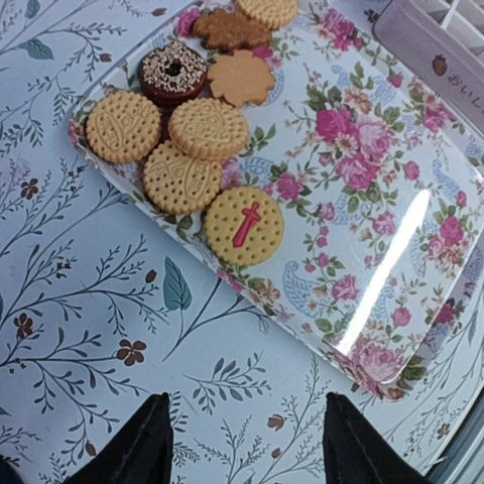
In a right-to-left scan of the image, is the round golden cookie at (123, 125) met after or before the midpoint?
After
Starting at the middle of the photo, does the path to the round golden cookie head away from or towards the right border?
Away from
